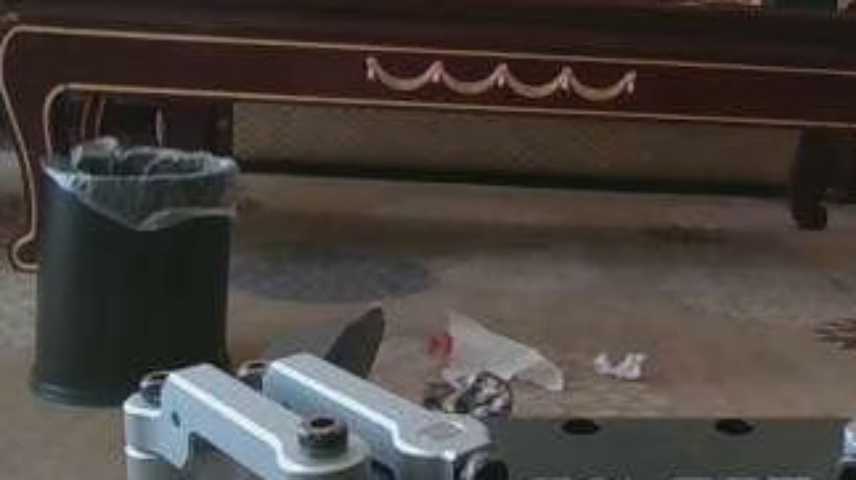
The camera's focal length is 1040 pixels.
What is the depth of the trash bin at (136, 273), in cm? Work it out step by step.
True size ~ 20.1 cm
Endpoints: (42, 269), (227, 277)
Apparent size = sqrt((227 - 42)**2 + (277 - 269)**2) = 185 px
Distance = focal length * true size / apparent size = 1040 * 20.1 / 185 = 113.0 cm
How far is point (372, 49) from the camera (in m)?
1.744
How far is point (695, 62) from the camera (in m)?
1.781
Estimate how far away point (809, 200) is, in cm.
254.0
